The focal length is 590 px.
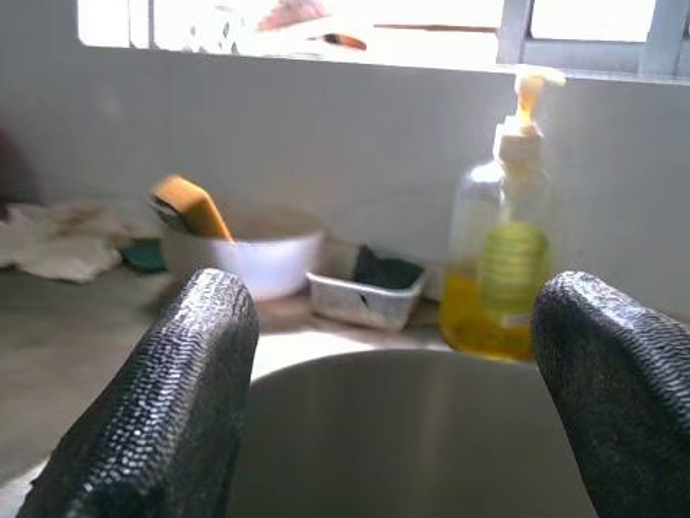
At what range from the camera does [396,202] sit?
484mm

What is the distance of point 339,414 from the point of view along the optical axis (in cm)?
39.2

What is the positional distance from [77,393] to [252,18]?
620 millimetres

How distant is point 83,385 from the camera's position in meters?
0.327

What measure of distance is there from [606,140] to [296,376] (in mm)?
266

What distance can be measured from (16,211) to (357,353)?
459 millimetres

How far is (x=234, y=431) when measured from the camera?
8.5 cm

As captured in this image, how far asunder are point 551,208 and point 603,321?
1.094 ft

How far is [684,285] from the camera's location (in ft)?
1.318

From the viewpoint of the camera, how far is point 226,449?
0.081m

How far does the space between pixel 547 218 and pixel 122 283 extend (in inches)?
13.18

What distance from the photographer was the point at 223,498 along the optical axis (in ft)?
0.260

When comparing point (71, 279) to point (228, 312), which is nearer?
point (228, 312)

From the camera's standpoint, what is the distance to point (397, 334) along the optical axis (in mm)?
425

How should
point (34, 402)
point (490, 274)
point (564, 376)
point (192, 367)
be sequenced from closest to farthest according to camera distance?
point (192, 367) < point (564, 376) < point (34, 402) < point (490, 274)

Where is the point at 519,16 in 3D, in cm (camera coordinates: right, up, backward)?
(15.0, 20.8, -49.6)

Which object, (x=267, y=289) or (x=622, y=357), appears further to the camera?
(x=267, y=289)

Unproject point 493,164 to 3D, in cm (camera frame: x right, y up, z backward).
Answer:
(9.9, 6.3, -39.0)

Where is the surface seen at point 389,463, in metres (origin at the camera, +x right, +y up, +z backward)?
(0.030, -0.141, -0.410)

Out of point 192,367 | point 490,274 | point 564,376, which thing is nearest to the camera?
point 192,367

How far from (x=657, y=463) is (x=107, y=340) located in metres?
0.370

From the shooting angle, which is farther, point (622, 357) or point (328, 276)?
point (328, 276)

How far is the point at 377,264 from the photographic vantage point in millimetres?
474
